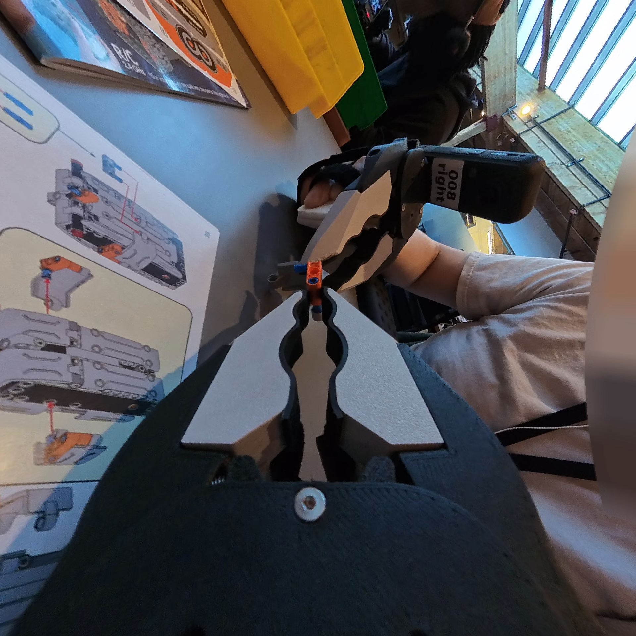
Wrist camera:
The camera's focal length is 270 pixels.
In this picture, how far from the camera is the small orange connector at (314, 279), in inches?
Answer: approximately 5.7 inches
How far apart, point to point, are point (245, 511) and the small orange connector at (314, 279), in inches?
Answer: approximately 4.4 inches
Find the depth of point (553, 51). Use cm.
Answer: approximately 494.1 centimetres
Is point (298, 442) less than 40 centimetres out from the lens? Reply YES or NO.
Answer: YES
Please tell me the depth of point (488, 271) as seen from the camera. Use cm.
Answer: approximately 40.9 centimetres
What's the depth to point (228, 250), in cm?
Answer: approximately 15.7 centimetres
